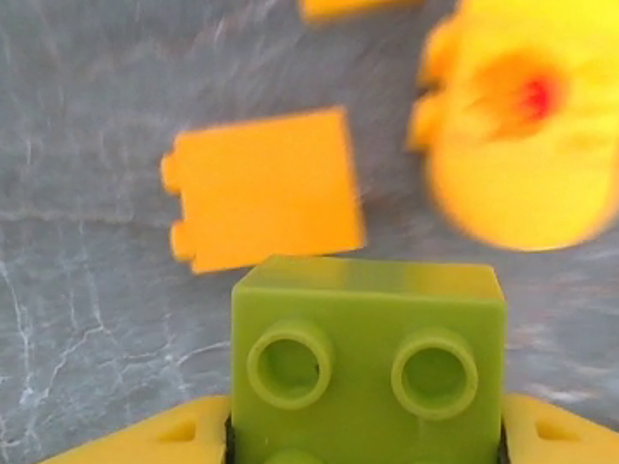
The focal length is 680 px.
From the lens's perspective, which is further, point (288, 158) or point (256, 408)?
point (288, 158)

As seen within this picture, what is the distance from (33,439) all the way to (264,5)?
0.395 feet

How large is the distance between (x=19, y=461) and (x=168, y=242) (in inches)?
2.53

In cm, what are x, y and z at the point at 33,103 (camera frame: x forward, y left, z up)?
(17.0, 6.8, 3.2)

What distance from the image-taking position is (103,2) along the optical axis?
0.169 m

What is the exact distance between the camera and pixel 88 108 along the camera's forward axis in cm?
16.9

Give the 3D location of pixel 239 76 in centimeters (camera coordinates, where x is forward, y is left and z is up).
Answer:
(16.7, 1.7, 3.9)

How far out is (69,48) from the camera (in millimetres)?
169

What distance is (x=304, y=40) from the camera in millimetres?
165

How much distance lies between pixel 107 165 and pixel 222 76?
0.118ft

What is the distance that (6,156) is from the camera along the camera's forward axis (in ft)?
0.561

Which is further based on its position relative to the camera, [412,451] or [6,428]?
[6,428]

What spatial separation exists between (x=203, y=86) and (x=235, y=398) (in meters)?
0.104

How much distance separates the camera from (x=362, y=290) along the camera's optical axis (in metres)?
0.078

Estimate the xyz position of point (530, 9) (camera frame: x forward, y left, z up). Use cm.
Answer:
(13.0, -4.5, 4.5)

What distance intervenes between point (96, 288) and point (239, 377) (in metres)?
0.099

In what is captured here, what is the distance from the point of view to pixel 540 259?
0.162 meters

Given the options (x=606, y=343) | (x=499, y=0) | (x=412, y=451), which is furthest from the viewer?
(x=606, y=343)

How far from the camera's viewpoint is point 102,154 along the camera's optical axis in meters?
0.169

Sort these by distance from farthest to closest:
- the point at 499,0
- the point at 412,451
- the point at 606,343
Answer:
the point at 606,343
the point at 499,0
the point at 412,451

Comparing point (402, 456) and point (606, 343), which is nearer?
point (402, 456)

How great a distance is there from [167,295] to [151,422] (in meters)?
0.087

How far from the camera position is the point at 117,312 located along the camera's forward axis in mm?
170
